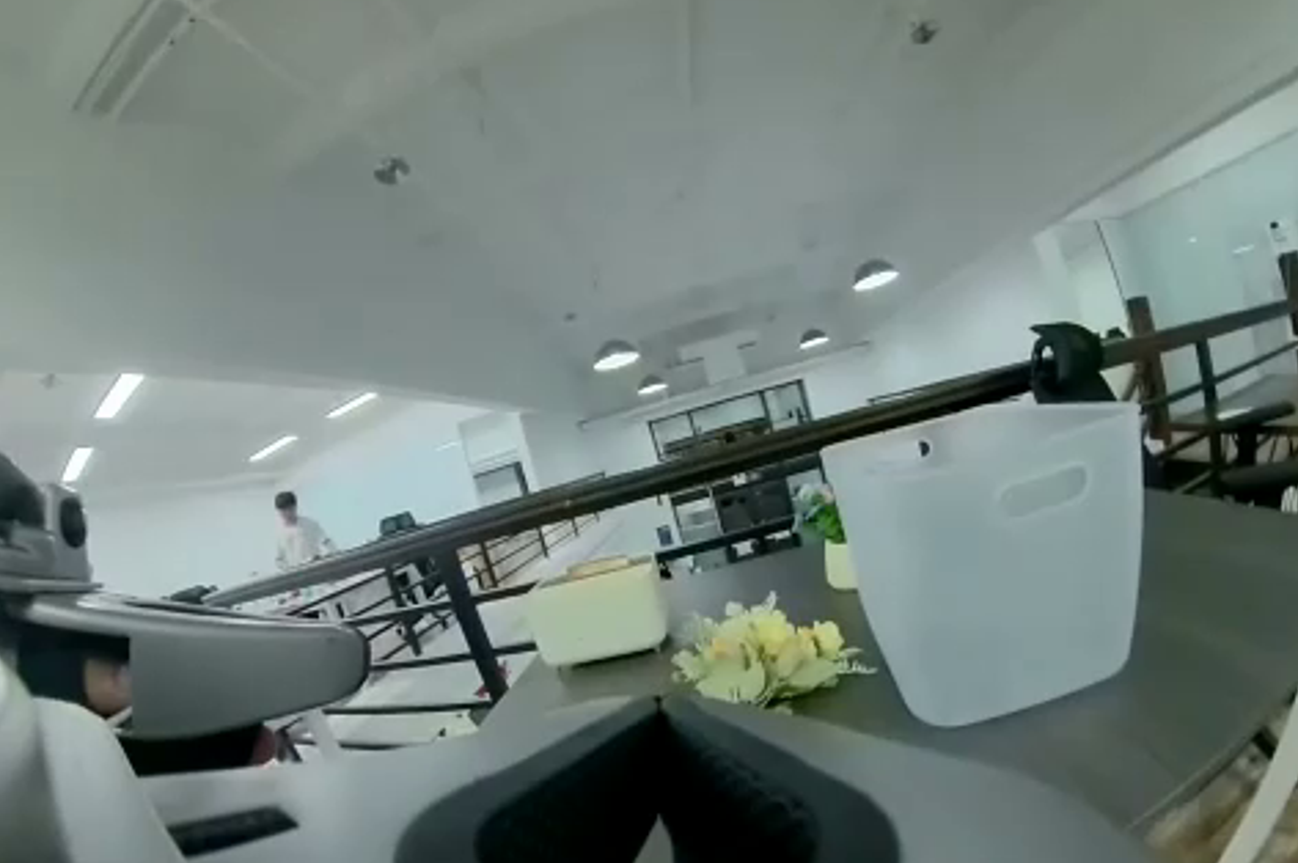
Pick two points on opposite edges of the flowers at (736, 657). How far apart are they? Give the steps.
True span ≈ 19.0 cm
Opposite edges: (675, 669), (846, 637)
Span in the image = √((846 - 675)² + (669 - 637)²) = 174 px
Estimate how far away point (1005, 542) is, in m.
0.237
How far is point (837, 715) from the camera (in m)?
0.343
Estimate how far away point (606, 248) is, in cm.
392.6
